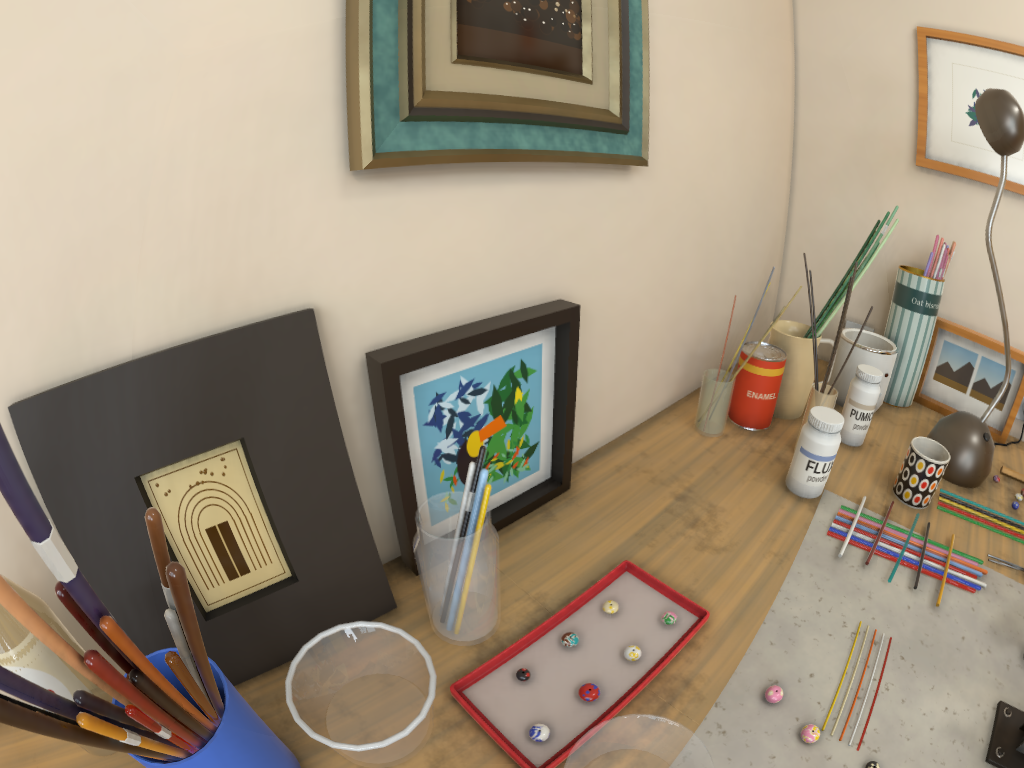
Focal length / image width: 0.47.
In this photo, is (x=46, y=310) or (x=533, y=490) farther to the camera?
(x=533, y=490)

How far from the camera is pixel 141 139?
0.263 metres

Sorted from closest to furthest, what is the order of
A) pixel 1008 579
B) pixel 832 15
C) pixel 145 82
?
1. pixel 145 82
2. pixel 1008 579
3. pixel 832 15

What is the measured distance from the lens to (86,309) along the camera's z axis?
0.907 ft

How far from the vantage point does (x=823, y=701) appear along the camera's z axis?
0.354m

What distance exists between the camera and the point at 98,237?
0.875ft

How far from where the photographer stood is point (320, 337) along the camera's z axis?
0.432 m

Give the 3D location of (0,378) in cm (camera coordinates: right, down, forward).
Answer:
(-41.1, -0.4, 23.3)

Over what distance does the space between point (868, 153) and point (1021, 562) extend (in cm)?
97.5

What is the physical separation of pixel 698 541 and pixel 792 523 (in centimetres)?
16.1

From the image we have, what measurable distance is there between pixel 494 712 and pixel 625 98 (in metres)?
0.724

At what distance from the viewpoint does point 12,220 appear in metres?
0.209

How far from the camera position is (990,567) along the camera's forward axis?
0.445 metres

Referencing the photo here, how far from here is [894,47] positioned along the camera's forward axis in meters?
0.705

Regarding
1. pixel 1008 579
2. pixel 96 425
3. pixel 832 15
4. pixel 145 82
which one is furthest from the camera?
pixel 832 15

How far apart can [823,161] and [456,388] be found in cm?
113.7

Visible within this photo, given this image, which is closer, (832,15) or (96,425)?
(96,425)

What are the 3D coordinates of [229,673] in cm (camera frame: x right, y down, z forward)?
(-29.4, 30.1, 38.1)

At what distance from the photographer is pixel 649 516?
2.137ft

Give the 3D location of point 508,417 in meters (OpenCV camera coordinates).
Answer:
(-0.004, 0.042, 0.606)

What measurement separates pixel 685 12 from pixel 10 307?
955 mm

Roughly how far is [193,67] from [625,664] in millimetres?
675

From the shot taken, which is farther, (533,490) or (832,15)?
(832,15)
